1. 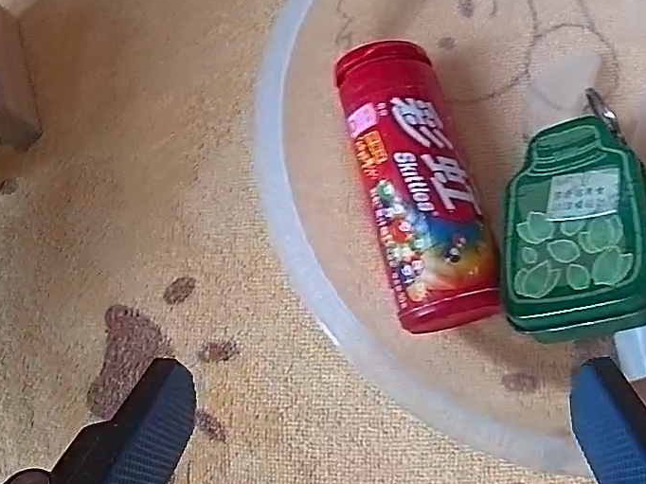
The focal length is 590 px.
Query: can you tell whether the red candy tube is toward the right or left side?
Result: right
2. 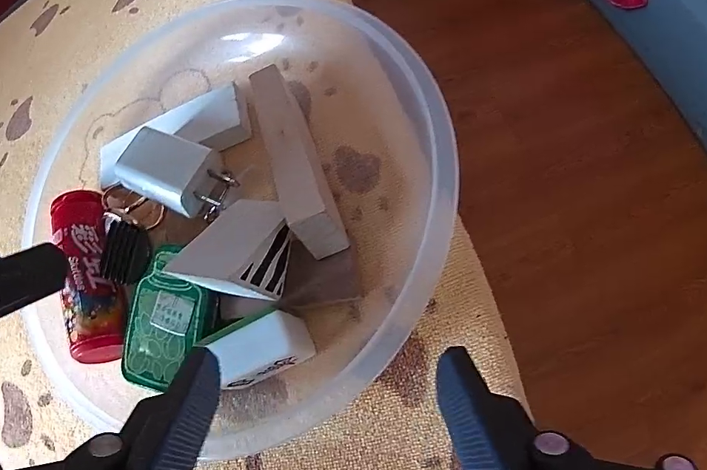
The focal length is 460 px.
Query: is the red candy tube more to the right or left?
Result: left
